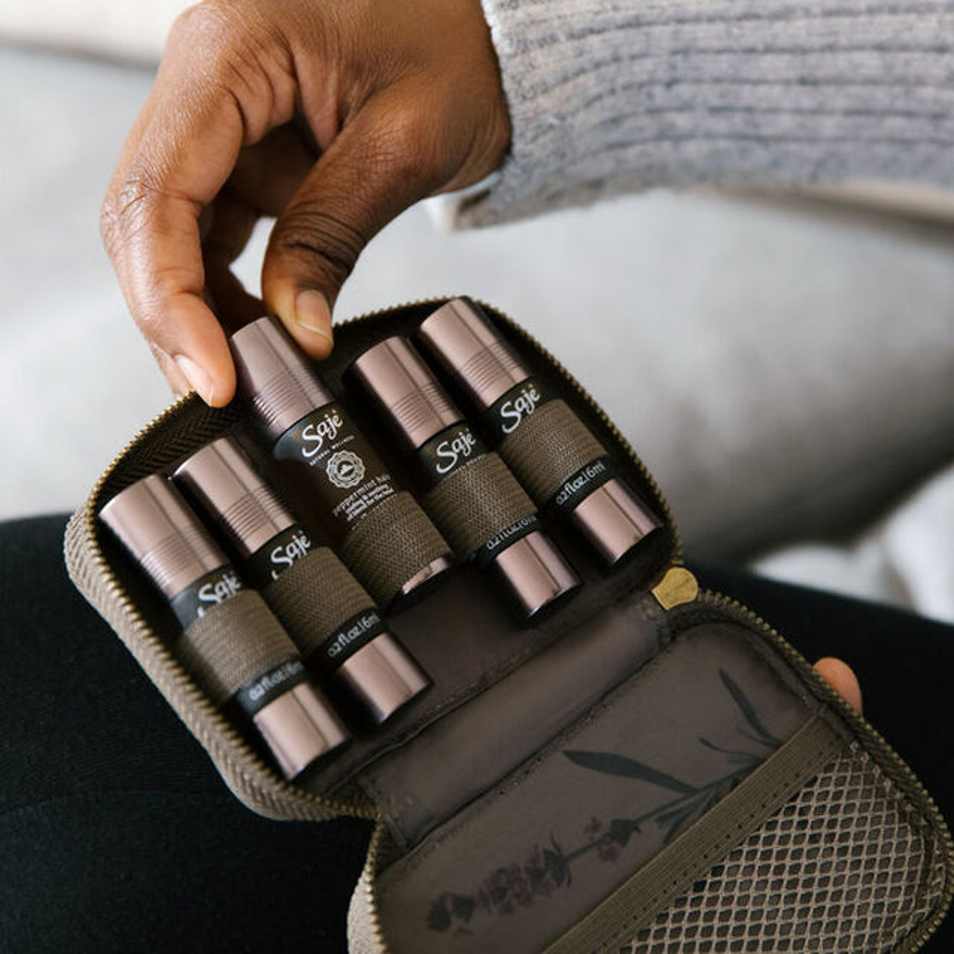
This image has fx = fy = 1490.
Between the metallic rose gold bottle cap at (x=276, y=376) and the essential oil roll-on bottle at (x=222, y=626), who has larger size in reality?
The essential oil roll-on bottle
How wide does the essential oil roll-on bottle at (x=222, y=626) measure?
0.9 inches
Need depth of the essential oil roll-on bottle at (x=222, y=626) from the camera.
13.4 inches
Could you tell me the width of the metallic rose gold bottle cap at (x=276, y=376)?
0.7 inches
